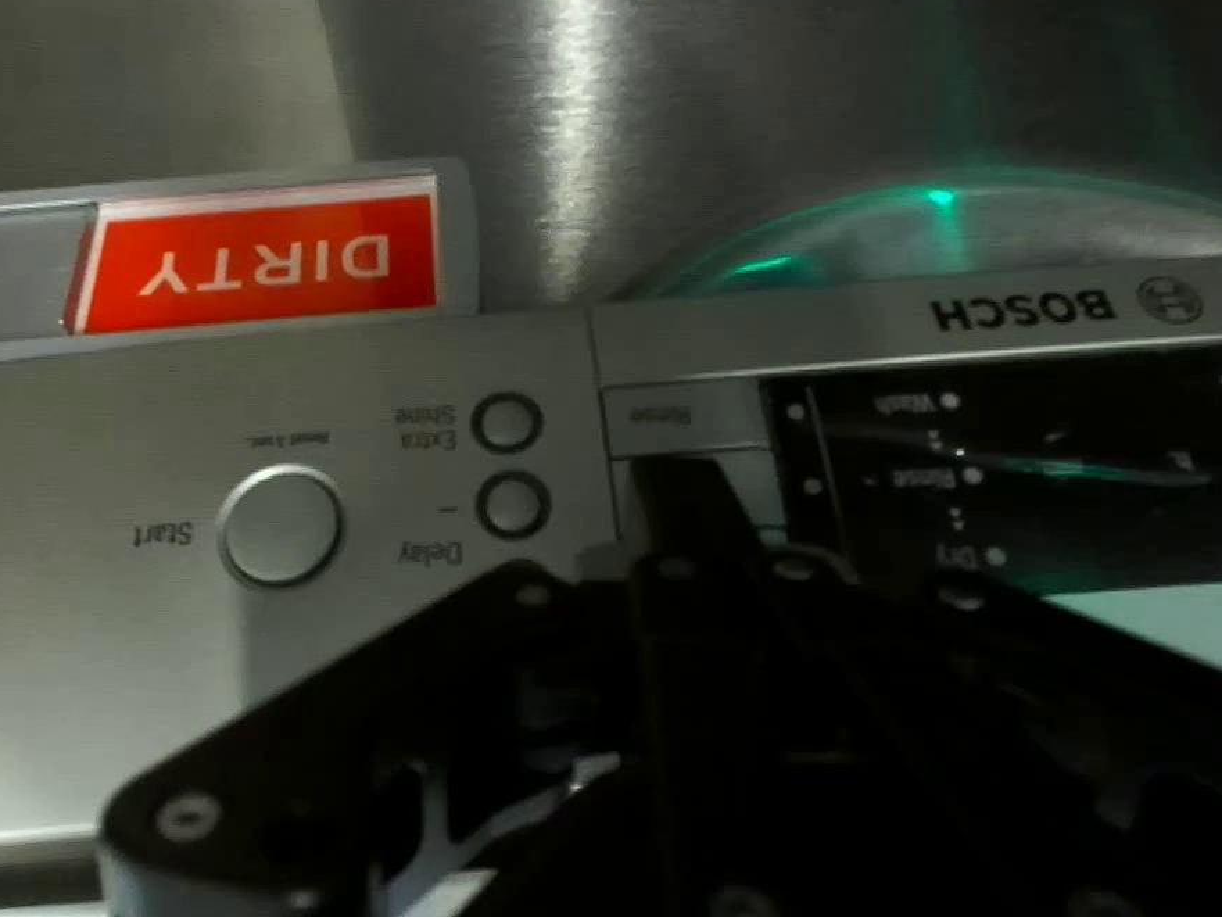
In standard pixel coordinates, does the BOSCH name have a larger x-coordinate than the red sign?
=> yes
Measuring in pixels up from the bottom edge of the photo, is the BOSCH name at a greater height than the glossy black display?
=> yes
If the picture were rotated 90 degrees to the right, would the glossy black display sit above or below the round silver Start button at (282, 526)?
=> below
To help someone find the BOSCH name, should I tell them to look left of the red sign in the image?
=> no
